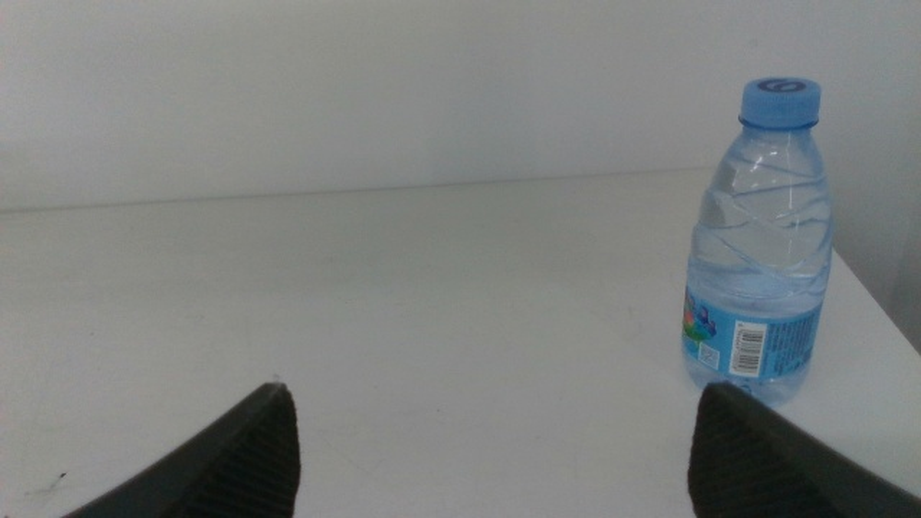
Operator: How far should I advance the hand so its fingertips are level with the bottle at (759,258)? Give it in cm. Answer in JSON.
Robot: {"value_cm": 18.1}
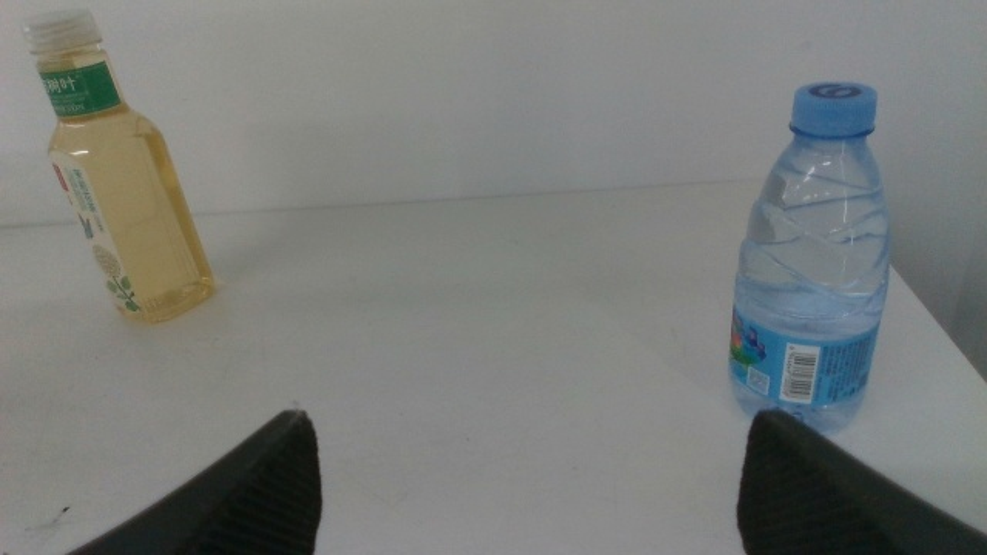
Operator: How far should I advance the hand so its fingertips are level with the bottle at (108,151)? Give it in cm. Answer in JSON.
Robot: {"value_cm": 33.7}
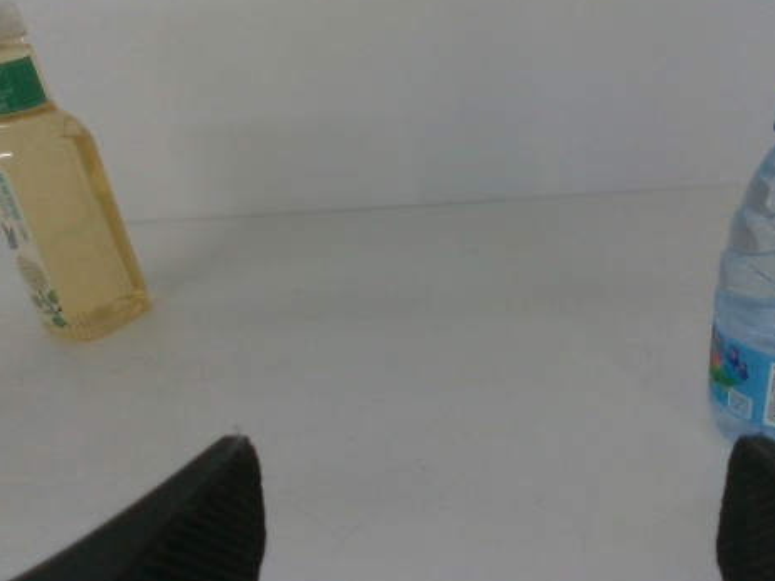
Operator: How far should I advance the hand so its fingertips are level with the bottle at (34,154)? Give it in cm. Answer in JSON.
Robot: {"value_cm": 33.7}
